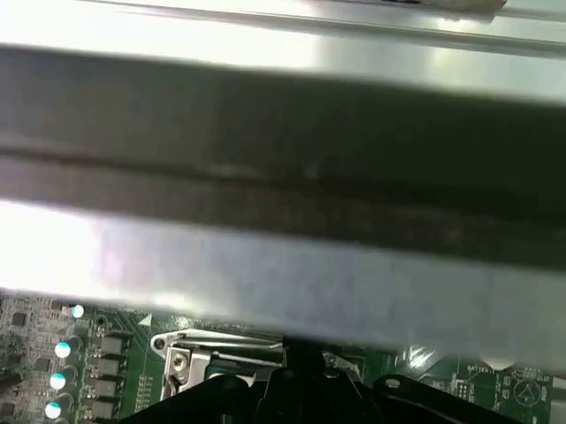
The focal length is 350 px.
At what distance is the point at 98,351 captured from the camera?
6.96 inches

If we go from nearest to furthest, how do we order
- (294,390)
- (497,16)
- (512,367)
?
(294,390) → (512,367) → (497,16)

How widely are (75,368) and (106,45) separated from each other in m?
0.19

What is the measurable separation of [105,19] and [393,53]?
7.08 inches

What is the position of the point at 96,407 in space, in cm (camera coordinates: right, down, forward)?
(-9.2, 9.5, 17.1)

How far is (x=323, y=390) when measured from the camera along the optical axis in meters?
0.10

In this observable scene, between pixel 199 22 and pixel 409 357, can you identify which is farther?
pixel 199 22

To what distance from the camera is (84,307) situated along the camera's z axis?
177 mm

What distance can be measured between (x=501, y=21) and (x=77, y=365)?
0.30 m

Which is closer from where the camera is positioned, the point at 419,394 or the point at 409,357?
the point at 419,394

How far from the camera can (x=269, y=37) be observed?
211mm

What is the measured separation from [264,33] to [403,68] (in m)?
0.09

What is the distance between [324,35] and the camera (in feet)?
0.68

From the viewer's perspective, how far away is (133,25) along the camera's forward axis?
0.713 feet

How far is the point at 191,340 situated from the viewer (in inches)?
6.81

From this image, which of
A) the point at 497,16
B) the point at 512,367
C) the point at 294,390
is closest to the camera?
the point at 294,390

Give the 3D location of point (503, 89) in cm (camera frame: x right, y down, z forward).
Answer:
(13.3, -7.6, 20.8)

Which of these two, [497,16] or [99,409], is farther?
[497,16]

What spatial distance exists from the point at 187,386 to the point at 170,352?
0.061ft

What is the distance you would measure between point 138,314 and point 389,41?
209 mm

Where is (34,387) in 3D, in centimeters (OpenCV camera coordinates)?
(-12.8, 8.8, 17.8)

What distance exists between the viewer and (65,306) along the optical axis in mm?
179

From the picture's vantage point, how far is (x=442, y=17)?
0.20m
